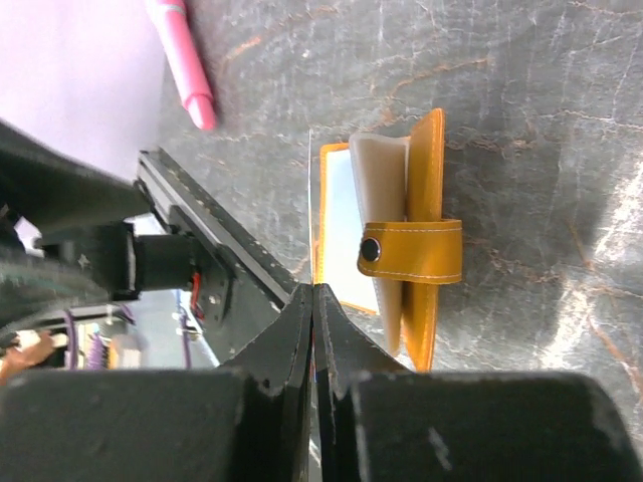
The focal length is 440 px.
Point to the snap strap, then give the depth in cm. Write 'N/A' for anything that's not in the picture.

<411, 251>, 16.8 centimeters

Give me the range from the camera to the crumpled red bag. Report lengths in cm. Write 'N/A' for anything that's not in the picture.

N/A

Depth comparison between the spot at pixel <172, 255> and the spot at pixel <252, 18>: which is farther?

The spot at pixel <172, 255>

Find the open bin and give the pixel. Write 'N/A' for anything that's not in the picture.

N/A

